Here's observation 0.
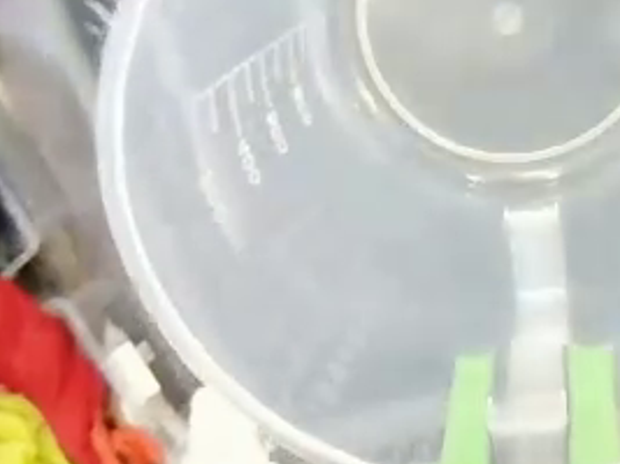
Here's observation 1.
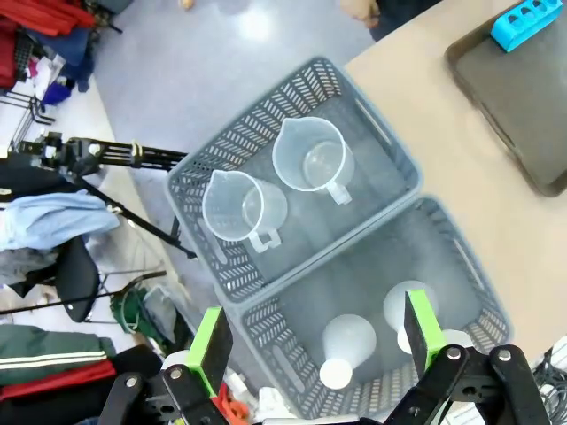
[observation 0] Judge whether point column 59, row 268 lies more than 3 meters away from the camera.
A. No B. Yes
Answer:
A
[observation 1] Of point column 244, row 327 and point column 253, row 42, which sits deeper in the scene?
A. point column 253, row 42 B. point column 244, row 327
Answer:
A
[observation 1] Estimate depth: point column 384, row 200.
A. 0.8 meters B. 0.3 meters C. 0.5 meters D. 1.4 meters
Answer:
C
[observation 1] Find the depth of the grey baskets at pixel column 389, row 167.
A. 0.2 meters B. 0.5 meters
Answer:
B
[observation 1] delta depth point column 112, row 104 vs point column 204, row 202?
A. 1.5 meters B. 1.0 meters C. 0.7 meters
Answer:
A
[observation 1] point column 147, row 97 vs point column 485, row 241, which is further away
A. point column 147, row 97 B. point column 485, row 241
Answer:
A
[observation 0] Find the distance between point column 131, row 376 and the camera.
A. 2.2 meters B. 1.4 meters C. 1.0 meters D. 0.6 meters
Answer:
B
